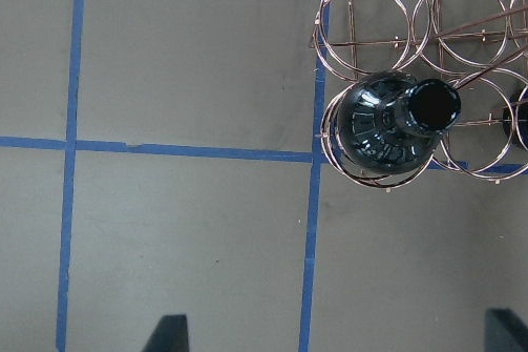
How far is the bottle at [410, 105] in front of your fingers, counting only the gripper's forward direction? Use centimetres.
8
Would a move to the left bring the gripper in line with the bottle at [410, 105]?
No.
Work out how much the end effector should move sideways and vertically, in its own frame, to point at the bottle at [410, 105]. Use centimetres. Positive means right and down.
(4, -7)
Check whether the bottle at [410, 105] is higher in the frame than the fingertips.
Yes.
